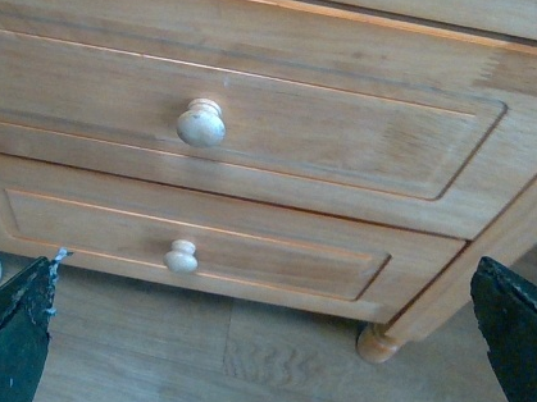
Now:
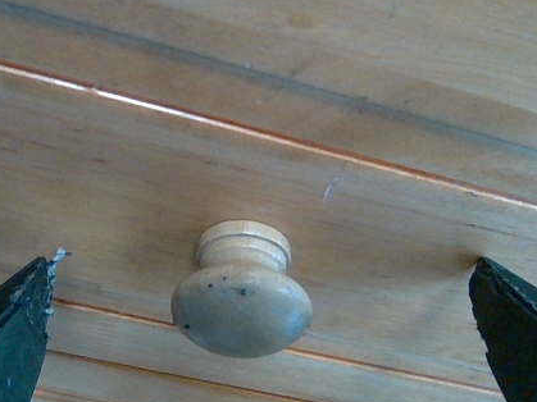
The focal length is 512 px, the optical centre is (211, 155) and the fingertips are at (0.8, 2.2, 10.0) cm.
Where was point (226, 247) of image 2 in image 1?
[193, 107]
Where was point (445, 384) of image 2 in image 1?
[313, 179]
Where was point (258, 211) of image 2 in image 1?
[204, 94]
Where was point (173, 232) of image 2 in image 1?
[177, 106]
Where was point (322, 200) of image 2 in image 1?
[225, 87]
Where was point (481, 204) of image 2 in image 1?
[278, 83]
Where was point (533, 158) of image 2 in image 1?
[286, 64]
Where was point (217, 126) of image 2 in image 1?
[183, 63]
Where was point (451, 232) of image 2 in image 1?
[274, 96]
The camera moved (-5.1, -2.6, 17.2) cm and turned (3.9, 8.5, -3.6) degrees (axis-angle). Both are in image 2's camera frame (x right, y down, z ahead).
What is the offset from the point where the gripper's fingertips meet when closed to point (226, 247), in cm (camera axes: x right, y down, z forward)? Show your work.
Match in image 1: (193, 107)
Lens distortion: small
Corrected for the turn = (193, 107) rotated by (-3.9, -8.5, 3.6) degrees = (118, 138)
Disparity in y = 138 - 247 = -109 px
Pixels from centre = 138 - 155 = -17 px
Depth = (focal length × move down - pixels from centre × move ahead) / disparity = (512 × (-2.6) - (-17) × 17.2) / (-109) = (-1331.2 - (-292.4)) / (-109) = -1038.8 / (-109) = 9.5 cm
Right of the camera = (x - centre x) × depth / focal length = (226 - 211) × 9.5 / 512 = 0.3 cm
Down from the camera = (y - centre y) × depth / focal length = (247 - 155) × 9.5 / 512 = 1.7 cm
Offset = (right, down, depth) - fingertips = (0.3, 1.7, 9.5) - (0.8, 2.2, 10.0) = (-0.5, -0.5, -0.5) cm
Is that point where the fingertips would close? yes
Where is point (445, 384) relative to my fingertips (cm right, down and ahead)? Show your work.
Match in image 1: (313, 179)
Lens distortion: small
Corrected for the turn = (313, 179) rotated by (-3.9, -8.5, 3.6) degrees = (233, 217)
Disparity in x = 233 - 445 = -212 px
Pixels from centre = 233 - 211 = 22 px
Depth = (focal length × move right - pixels from centre × move ahead) / disparity = (512 × (-5.1) - 22 × 17.2) / (-212) = (-2611.2 - 378.4) / (-212) = -2989.6 / (-212) = 14.1 cm
Right of the camera = (x - centre x) × depth / focal length = (445 - 211) × 14.1 / 512 = 6.4 cm
Down from the camera = (y - centre y) × depth / focal length = (384 - 155) × 14.1 / 512 = 6.3 cm
Offset = (right, down, depth) - fingertips = (6.4, 6.3, 14.1) - (0.8, 2.2, 10.0) = (5.6, 4.1, 4.1) cm
Is that point where the fingertips would close? no
